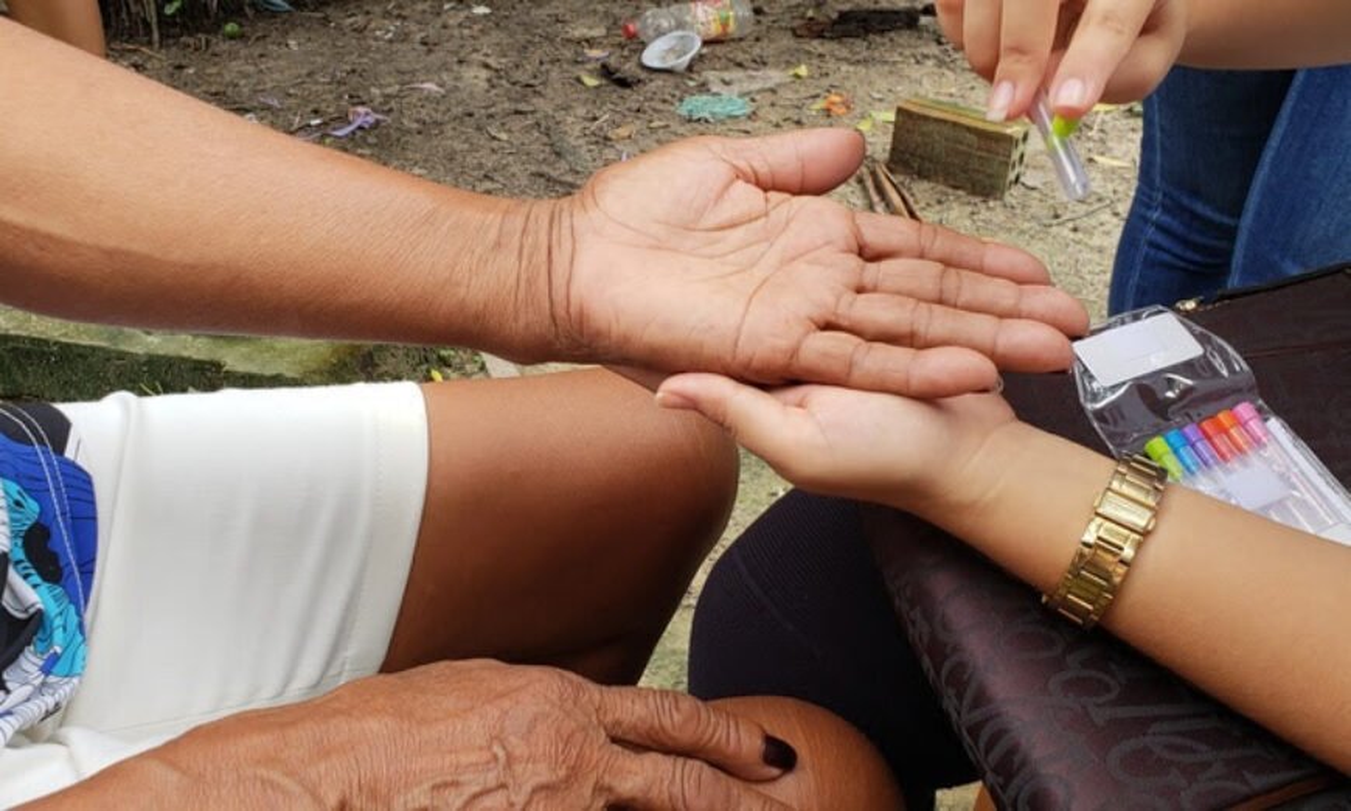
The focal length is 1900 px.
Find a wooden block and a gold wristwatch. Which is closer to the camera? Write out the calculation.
Wooden block: at (957, 146), depth ~ 151.2 cm
Gold wristwatch: at (1109, 541), depth ~ 59.8 cm
Comparison: 59.8 < 151.2
Closer to the camera: gold wristwatch
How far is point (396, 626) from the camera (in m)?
0.742
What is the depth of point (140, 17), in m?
1.819
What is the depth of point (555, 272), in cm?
74.0
